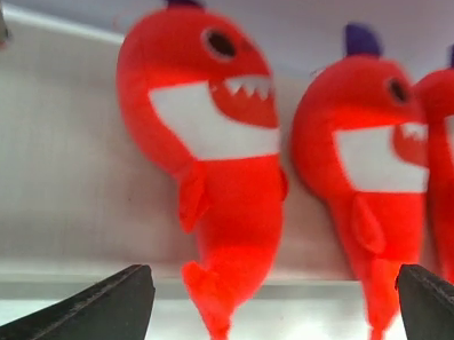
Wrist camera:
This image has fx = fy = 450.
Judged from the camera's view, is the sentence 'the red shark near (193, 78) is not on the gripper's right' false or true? True.
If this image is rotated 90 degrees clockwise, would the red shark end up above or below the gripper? Above.
